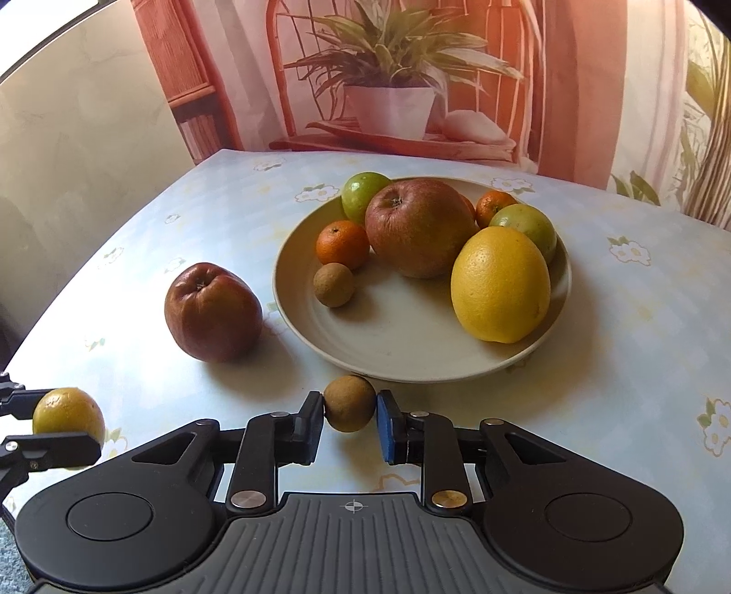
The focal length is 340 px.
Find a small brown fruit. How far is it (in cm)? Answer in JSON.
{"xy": [348, 396], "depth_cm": 13.6}
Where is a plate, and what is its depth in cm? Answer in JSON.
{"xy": [399, 331], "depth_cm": 20.1}
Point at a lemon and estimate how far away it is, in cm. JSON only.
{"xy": [501, 283], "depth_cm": 15.2}
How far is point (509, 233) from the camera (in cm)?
15.9
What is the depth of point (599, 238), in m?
0.229
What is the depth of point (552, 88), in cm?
29.6
